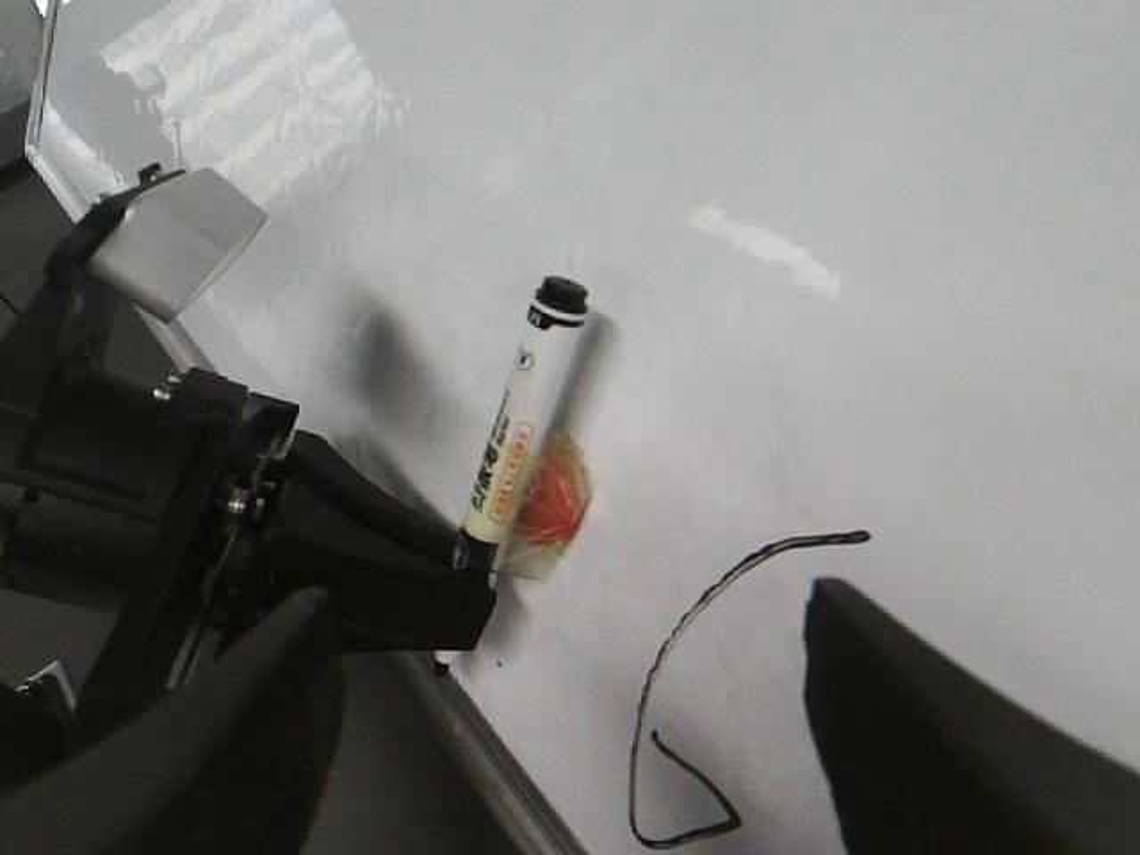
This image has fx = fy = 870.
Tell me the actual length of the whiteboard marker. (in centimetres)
9.0 cm.

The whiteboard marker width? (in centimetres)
1.5 cm.

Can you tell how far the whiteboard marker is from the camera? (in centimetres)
23.5 cm.

